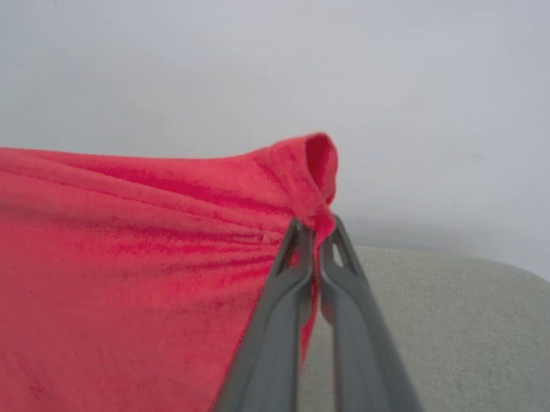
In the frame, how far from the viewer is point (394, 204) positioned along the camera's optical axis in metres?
0.53

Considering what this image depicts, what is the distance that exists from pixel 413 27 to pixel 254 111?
219 millimetres

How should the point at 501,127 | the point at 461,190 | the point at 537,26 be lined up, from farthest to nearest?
the point at 461,190 → the point at 501,127 → the point at 537,26

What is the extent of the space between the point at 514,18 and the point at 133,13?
42.3 cm

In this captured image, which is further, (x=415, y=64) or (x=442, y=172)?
(x=442, y=172)

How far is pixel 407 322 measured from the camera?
363mm

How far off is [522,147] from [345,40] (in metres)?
0.28

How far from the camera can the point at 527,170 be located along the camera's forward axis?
0.45m

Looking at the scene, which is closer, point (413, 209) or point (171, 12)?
point (171, 12)

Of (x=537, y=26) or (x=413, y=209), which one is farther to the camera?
(x=413, y=209)

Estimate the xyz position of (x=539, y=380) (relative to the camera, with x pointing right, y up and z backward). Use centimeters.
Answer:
(27.2, -18.1, -31.4)

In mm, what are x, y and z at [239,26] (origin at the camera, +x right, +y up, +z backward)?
(-39, 205, -388)

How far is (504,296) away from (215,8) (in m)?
0.48

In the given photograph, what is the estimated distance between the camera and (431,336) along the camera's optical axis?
1.144 ft

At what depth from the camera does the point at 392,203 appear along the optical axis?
52.7 cm

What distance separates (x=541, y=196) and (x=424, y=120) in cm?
23.6

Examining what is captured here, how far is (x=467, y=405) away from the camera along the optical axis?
11.72 inches

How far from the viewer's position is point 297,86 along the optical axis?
425 millimetres

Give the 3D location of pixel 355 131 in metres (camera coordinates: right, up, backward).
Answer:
(0.110, 0.103, -0.452)

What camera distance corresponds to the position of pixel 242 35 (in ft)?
1.30

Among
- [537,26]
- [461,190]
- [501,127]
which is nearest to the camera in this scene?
[537,26]

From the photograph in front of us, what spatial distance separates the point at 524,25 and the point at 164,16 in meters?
0.40

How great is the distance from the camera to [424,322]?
1.186 ft
